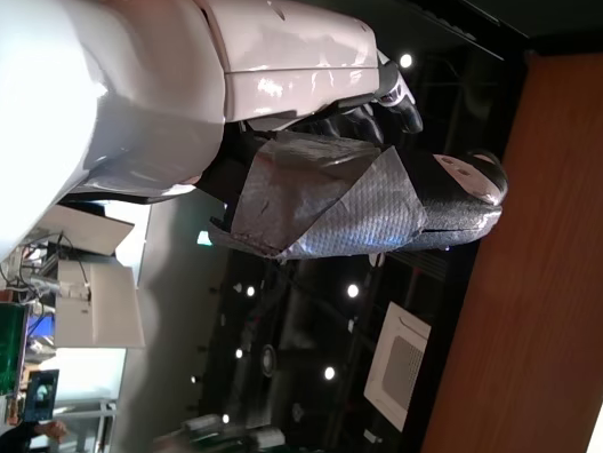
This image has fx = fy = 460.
> How much is the distance from the surface at <577, 326> to the surface at <458, 423>?
around 26.5 cm
> How much is the distance from the surface at <593, 307> to the surface at <528, 101>?
around 33.0 cm
> How much is the distance from the surface at <583, 203> to the surface at <564, 384>?
around 24.3 cm
> Range to the surface at <577, 326>?
around 56.8 cm
